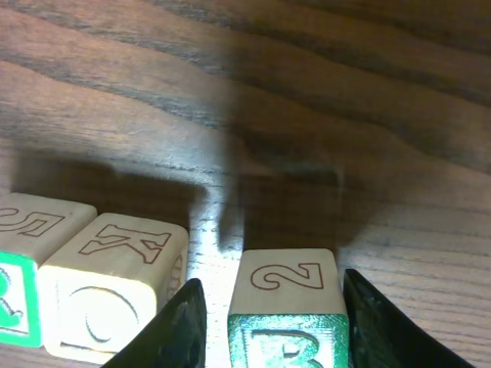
Prompt: Compute the distance between the fingertips and the wooden cube near <286, 318>. Give it in cm. Answer in a sentence.
Response: From the end effector fingertips to the wooden cube near <286, 318> it is 1.7 centimeters.

